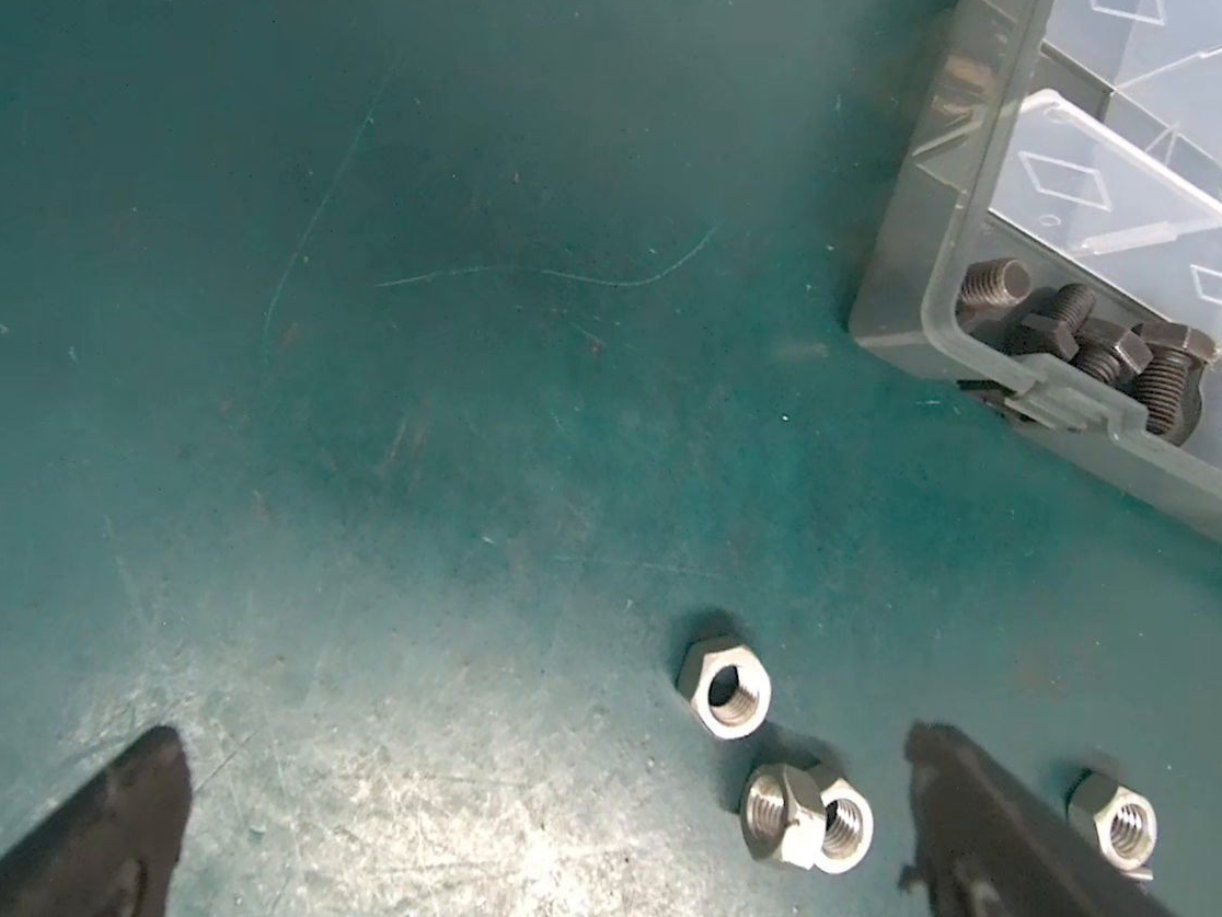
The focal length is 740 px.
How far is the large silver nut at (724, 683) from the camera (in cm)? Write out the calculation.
Real size ≈ 2.9 cm
Edge pixels: (698, 642), (755, 730)
Apparent size = √((755 − 698)² + (730 − 642)²) = 105 px
Distance = focal length × real size ÷ apparent size = 740 × 2.9 ÷ 105 = 20.4 cm
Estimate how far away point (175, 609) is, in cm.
19.1
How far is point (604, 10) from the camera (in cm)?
22.8
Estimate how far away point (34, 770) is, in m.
0.182
